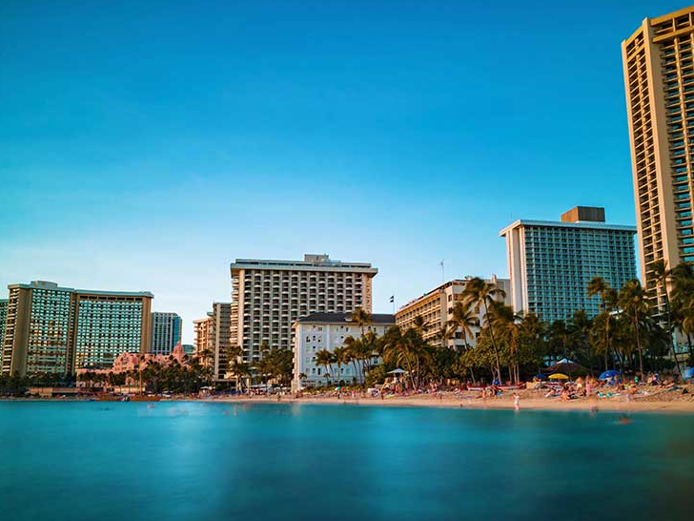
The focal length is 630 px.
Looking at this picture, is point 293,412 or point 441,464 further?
point 293,412

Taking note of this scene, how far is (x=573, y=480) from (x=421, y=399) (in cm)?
5758

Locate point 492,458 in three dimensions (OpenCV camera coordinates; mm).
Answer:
(5774, 7858, 24909)

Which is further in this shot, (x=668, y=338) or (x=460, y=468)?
(x=668, y=338)

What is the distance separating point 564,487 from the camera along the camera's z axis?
725 inches

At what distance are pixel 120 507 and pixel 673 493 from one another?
15.2 m

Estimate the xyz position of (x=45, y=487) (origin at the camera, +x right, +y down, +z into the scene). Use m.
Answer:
(-10.34, 7.78, 22.39)

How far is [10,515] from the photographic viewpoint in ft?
58.9

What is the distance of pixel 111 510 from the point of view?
17.9 meters

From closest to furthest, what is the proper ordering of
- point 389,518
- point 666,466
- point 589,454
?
point 389,518 → point 666,466 → point 589,454

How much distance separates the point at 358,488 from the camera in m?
20.2

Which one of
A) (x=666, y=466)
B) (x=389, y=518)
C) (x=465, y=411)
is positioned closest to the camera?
(x=389, y=518)

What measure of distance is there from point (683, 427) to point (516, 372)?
42.6 m

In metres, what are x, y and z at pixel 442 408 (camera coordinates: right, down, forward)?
(9.56, 14.78, 62.79)

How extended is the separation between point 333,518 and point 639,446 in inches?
647

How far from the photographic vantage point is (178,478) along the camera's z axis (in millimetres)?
23659

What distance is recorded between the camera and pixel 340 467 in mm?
24944

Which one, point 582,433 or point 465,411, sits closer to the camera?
point 582,433

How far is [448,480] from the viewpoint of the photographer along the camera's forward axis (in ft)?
67.9

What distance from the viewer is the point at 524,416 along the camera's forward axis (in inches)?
1807

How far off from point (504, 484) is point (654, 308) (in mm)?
61612

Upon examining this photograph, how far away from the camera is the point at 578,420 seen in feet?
134

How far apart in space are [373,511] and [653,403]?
37039 millimetres
